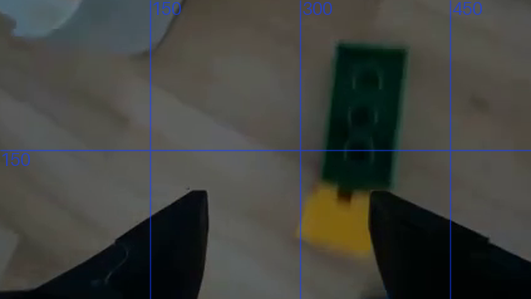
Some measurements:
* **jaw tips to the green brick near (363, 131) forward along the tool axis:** 7.5 centimetres
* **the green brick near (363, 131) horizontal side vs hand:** right
